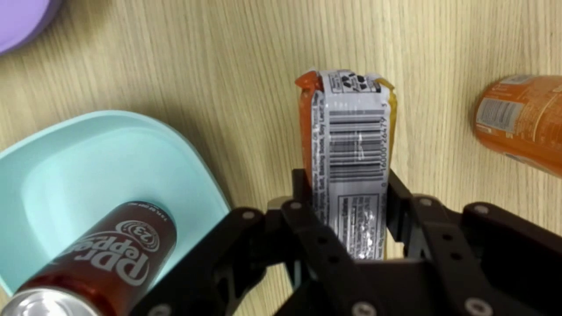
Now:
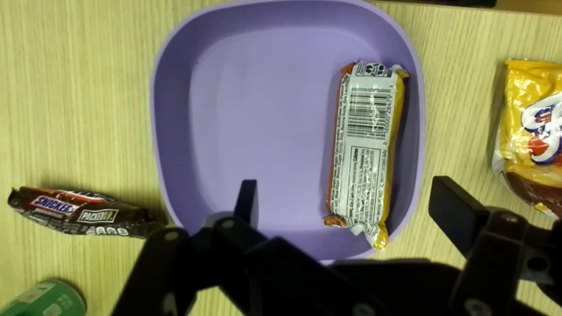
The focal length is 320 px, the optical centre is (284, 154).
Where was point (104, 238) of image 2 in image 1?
out of view
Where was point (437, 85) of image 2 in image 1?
out of view
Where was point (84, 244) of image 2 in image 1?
out of view
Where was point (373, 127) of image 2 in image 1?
moved
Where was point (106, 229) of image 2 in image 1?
out of view
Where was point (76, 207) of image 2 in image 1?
out of view
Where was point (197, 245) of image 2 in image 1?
on the gripper
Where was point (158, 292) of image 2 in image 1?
on the gripper
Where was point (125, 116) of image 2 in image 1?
out of view
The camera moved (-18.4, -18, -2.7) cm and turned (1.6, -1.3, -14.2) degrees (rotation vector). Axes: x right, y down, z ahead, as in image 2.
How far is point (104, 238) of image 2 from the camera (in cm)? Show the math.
Match in image 1: out of view, so can't triangulate
Depth by eye ≈ 28.4 cm
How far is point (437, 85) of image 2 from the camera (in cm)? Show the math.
Match in image 1: out of view, so can't triangulate
Depth by eye ≈ 22.9 cm
